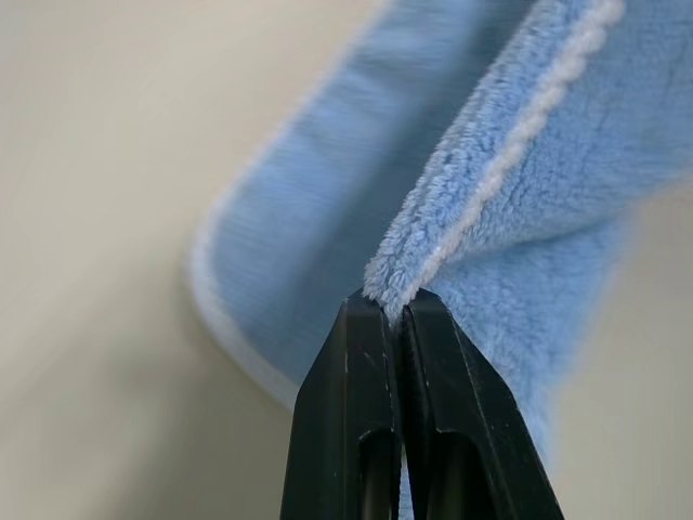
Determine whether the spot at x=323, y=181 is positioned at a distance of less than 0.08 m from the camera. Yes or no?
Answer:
No.
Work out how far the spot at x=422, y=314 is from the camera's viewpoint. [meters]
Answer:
0.075 m.
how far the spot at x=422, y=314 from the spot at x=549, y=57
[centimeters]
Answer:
5.4 cm.
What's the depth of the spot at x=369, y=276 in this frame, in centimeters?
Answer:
8.1 cm.
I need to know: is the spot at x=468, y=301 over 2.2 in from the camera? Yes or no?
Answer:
Yes.
